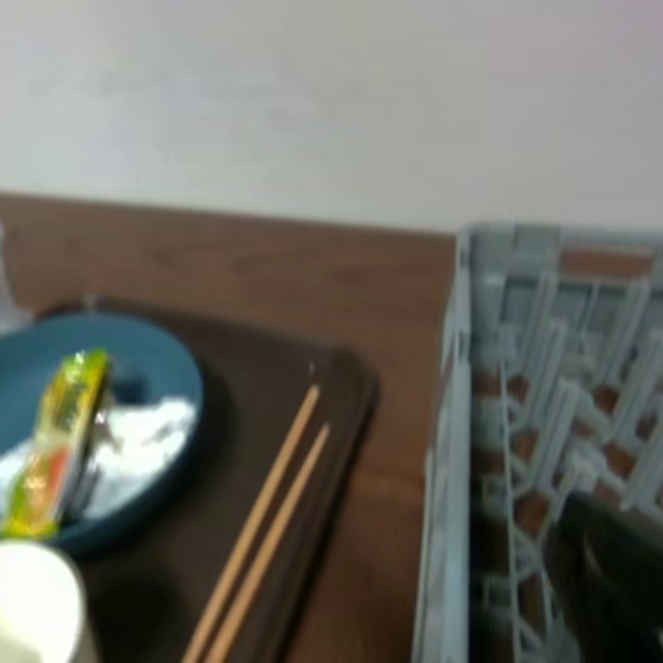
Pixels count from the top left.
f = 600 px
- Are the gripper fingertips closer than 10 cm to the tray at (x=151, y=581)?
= Nope.
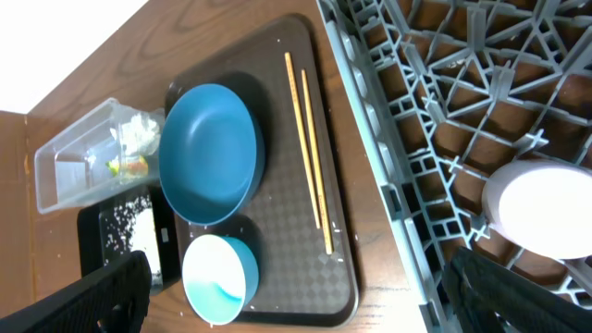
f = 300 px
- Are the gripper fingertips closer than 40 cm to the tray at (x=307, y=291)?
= Yep.
